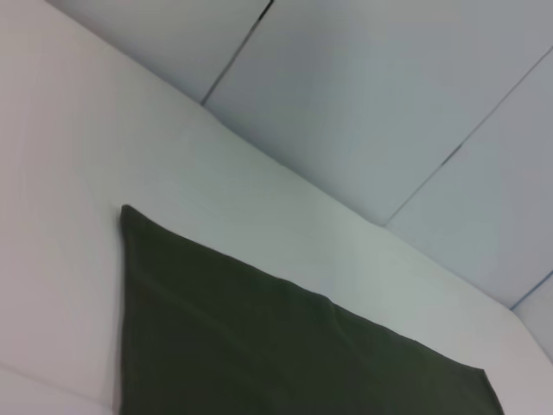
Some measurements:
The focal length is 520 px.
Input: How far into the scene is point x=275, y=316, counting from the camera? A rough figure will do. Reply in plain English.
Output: Estimated at 46 cm.
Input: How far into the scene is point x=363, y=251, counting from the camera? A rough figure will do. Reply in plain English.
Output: Estimated at 76 cm.
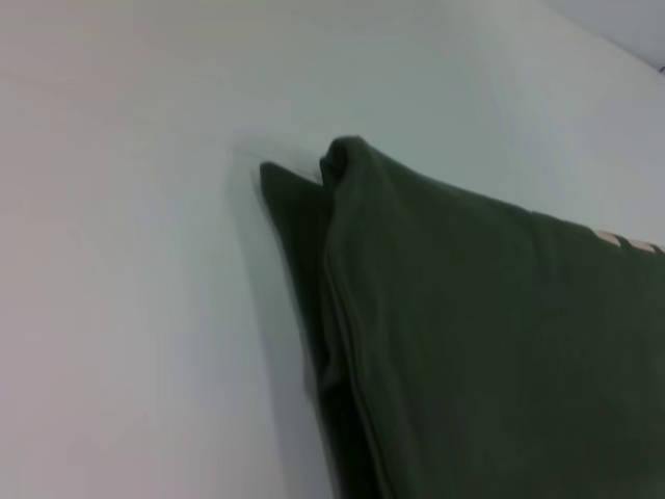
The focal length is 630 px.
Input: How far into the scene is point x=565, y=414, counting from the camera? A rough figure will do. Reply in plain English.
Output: Estimated at 32 cm.
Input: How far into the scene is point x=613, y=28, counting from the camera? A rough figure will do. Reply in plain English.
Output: Estimated at 97 cm.
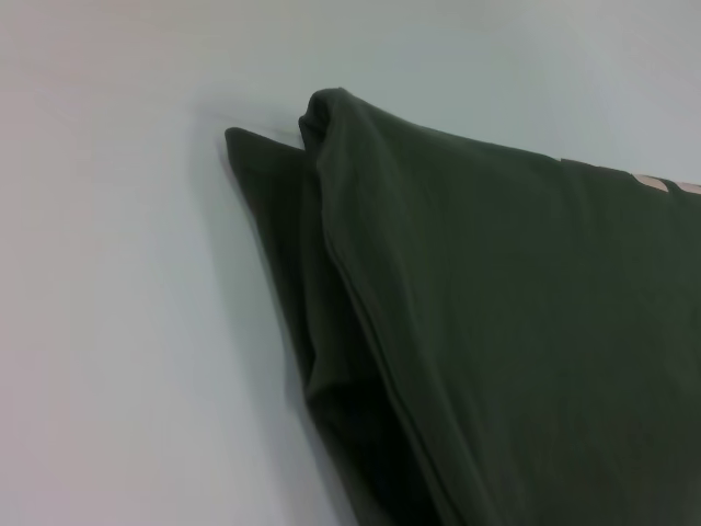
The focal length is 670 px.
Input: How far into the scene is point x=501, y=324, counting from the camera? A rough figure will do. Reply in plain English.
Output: Estimated at 28 cm.
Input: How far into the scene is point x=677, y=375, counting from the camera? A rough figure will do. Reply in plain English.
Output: Estimated at 32 cm.
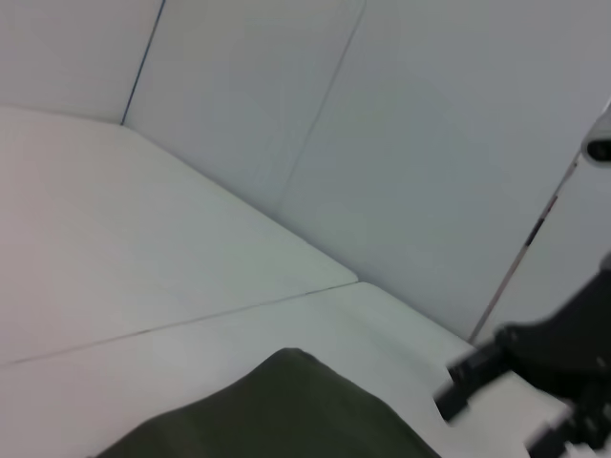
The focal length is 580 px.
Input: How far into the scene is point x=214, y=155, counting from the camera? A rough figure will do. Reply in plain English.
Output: Estimated at 103 cm.
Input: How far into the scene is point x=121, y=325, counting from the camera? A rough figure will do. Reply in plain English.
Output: Estimated at 49 cm.
